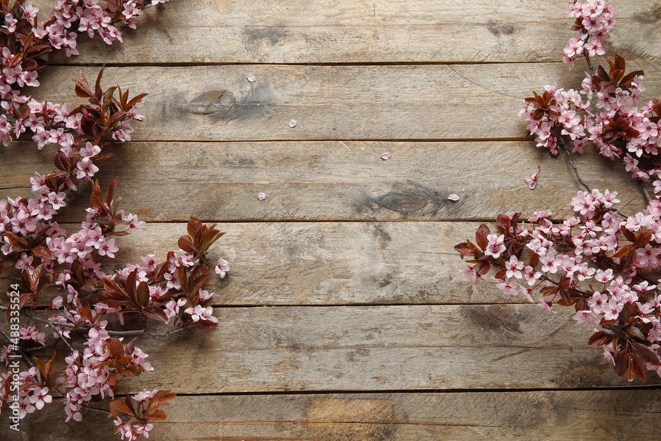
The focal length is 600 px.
depth reading for point (570, 145) ... 62.6cm
viewer distance to the wooden plank at (377, 350) ... 59.1cm
estimated depth of the tree branch at (575, 168) ... 61.9cm
sensor-to-twig at (108, 331) distance ... 58.1cm
point (356, 308) camera depth ... 59.8cm
Distance (the tree branch at (575, 168), the wooden plank at (377, 350)) ... 27.7cm
point (358, 228) depth ... 61.0cm
